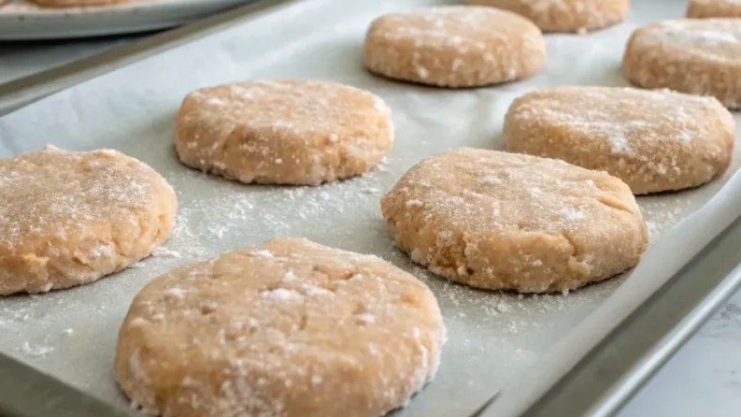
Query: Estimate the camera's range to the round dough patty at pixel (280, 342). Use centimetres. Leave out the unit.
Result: 36.4
